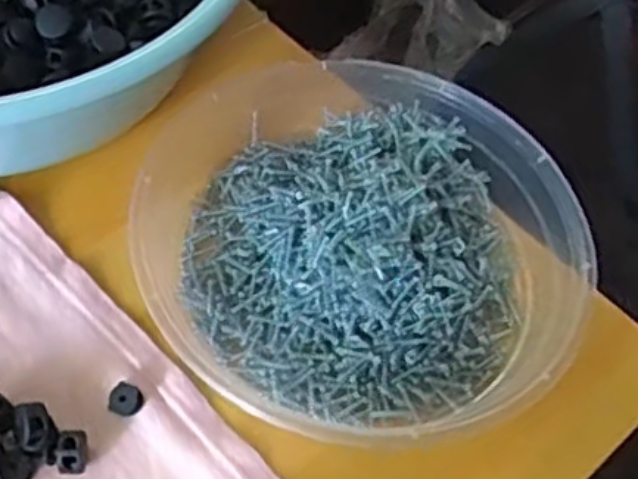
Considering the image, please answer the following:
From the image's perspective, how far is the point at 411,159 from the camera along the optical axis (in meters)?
0.424

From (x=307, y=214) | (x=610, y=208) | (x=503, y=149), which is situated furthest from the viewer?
(x=610, y=208)

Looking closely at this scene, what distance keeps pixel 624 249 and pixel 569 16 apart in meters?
0.301

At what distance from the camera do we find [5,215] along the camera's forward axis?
1.282 feet

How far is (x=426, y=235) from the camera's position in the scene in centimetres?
39.4

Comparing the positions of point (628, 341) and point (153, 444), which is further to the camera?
point (628, 341)

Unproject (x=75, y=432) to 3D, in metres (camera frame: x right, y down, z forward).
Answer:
(-0.101, 0.080, 0.338)

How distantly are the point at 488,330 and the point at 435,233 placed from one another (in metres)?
0.051

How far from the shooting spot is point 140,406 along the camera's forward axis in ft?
1.156

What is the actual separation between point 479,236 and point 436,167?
0.040m

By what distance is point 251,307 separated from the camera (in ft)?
1.249

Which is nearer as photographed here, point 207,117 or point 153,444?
point 153,444

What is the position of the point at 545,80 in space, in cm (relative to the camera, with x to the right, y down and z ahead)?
(29.3, -20.8, 111.9)

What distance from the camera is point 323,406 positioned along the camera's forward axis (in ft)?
1.198

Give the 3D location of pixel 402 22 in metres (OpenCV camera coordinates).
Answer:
(0.068, -0.176, 0.682)

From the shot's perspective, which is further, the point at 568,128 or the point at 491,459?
the point at 568,128

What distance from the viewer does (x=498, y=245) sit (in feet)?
1.394

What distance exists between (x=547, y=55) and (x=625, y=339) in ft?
2.442

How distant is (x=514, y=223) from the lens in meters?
0.435

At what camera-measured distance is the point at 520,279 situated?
417mm

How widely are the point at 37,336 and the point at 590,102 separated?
852mm

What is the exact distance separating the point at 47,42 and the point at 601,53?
2.529 feet

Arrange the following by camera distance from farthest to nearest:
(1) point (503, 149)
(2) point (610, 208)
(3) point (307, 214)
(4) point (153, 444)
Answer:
(2) point (610, 208)
(1) point (503, 149)
(3) point (307, 214)
(4) point (153, 444)
